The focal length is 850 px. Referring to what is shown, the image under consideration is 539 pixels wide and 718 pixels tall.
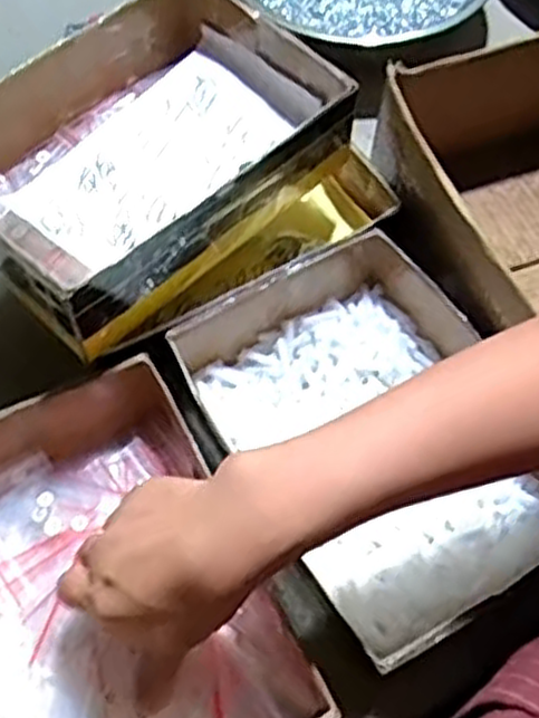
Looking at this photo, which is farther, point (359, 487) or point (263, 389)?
point (263, 389)

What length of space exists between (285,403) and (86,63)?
0.284 m

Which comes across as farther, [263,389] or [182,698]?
[263,389]

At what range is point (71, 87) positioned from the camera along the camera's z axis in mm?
612

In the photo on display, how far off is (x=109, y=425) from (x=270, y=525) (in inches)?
8.06

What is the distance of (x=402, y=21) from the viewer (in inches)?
30.36

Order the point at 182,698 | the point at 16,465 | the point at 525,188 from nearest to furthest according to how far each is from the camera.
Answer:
the point at 182,698
the point at 16,465
the point at 525,188

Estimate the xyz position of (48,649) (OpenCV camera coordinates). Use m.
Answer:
(-0.129, 0.170, 0.499)

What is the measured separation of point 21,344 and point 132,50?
0.235 metres

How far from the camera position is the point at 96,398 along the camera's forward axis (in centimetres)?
54.6

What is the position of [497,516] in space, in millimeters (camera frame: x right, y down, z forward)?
(141, 98, 530)

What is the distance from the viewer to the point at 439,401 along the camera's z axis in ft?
1.286

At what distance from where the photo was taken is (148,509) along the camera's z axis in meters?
0.431

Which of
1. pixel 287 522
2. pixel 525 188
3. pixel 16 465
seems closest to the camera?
pixel 287 522

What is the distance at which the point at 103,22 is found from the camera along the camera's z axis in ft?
2.016

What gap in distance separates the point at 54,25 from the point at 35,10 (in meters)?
0.030

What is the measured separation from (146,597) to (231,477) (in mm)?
71

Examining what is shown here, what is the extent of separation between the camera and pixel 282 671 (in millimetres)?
486

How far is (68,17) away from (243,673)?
624mm

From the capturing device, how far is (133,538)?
1.393 ft

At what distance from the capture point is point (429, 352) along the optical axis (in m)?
0.601

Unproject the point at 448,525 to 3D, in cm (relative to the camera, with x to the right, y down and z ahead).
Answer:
(11.3, 10.6, 54.1)

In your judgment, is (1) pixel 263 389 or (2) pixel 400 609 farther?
(1) pixel 263 389
